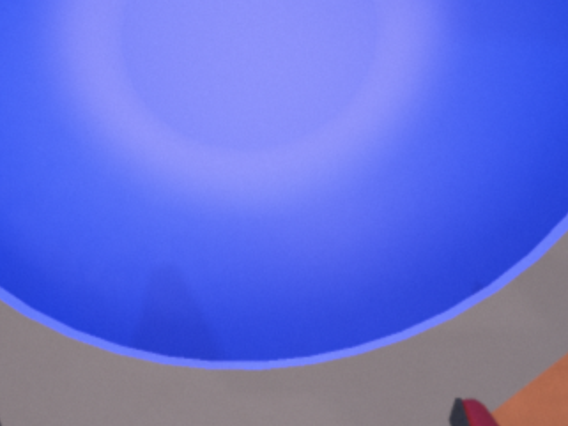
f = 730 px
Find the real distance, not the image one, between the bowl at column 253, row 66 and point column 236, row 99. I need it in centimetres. 1
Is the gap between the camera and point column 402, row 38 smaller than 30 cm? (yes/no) Yes.
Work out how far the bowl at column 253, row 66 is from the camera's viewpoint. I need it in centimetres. 17
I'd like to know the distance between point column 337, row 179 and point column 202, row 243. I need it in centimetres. 4
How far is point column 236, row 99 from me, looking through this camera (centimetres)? 17
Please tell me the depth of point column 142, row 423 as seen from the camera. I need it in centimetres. 26
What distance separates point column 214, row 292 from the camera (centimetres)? 19
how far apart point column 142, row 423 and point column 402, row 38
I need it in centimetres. 17
